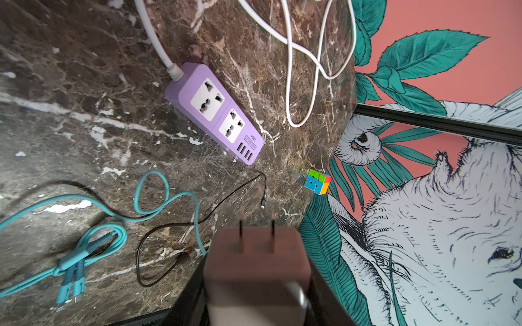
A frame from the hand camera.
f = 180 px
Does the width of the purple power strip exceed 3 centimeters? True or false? true
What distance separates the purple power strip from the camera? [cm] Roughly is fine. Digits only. 21
